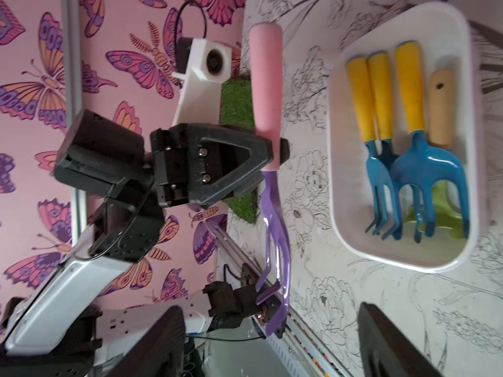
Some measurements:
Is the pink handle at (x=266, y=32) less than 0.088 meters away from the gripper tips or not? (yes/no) no
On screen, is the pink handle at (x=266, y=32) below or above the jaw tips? above
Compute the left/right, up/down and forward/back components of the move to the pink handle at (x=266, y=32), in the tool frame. 0.005 meters left, 0.096 meters up and 0.124 meters forward
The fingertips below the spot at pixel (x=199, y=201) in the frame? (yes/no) yes
